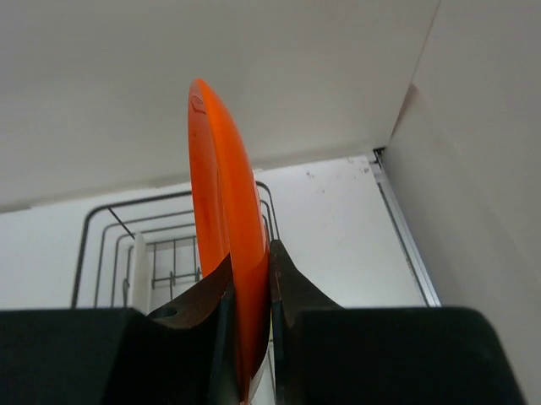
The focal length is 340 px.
Checking: how far is pixel (340, 229) from my camera right now?
1. 0.531 m
2. 0.967 m
-> 1
Could you estimate how far pixel (193, 20) is from the camera?
1. 0.246 m
2. 0.361 m
3. 0.168 m
-> 2
Tell me if pixel (407, 105) is nearer to the camera than 1 m.
1. No
2. Yes
-> 2
When you look at this picture and think about how far things are from the camera, which would you say is nearer, pixel (33, 187) or pixel (60, 81)?
1. pixel (60, 81)
2. pixel (33, 187)
-> 1
Depth to pixel (153, 256), please.
1. 0.524 m
2. 0.255 m
3. 1.075 m
-> 1
the depth at pixel (307, 71)?
1. 0.442 m
2. 1.675 m
3. 0.861 m
-> 1
In the actual world, pixel (407, 105) is how far from pixel (340, 229)?
1. 0.219 m
2. 0.145 m
3. 0.331 m
-> 1
